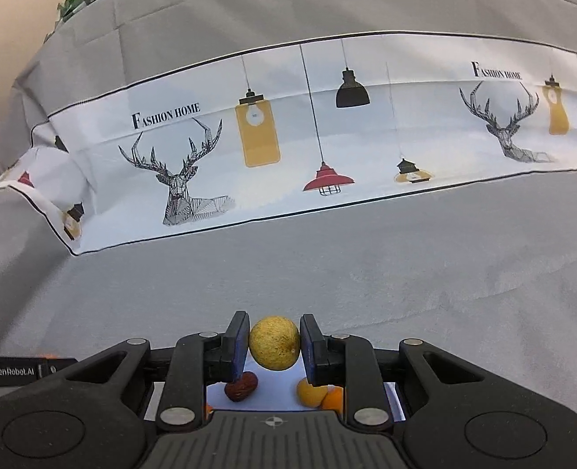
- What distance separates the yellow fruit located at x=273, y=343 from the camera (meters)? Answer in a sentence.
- The yellow fruit located at x=273, y=343 appears at a camera distance of 0.124 m.
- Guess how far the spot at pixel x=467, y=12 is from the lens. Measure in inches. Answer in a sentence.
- Relative to the camera, the spot at pixel x=467, y=12 sits at a depth of 17.0 in.
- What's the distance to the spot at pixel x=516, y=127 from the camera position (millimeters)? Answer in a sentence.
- The spot at pixel x=516, y=127 sits 511 mm from the camera.
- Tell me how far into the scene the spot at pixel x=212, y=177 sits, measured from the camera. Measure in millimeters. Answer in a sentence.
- Seen from the camera, the spot at pixel x=212, y=177 lies at a depth of 559 mm.
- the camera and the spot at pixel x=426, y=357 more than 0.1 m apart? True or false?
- False
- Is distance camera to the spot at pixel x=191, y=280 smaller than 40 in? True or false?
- True
